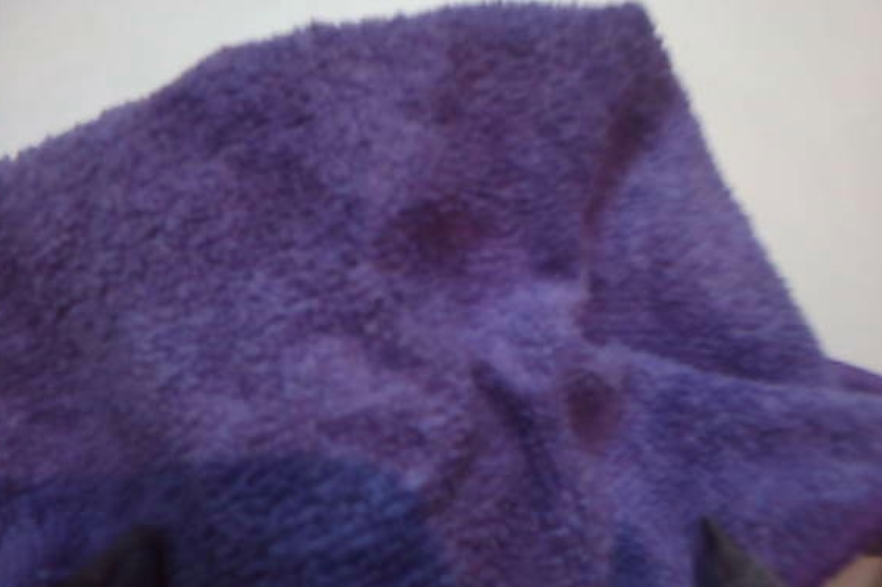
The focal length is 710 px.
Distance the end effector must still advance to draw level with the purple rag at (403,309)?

1.1 in in the pointing direction.

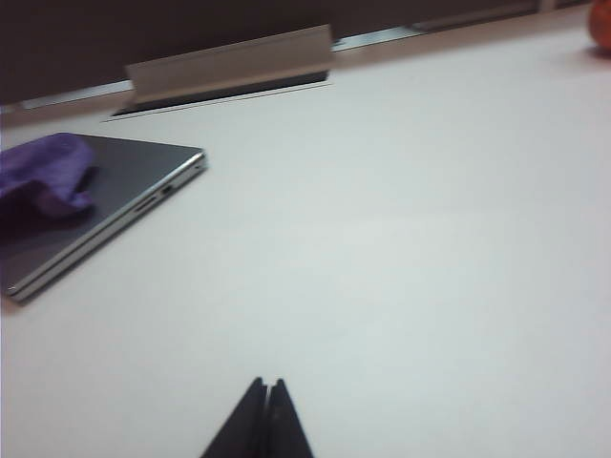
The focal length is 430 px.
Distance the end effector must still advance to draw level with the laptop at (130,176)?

14.2 in in the pointing direction.

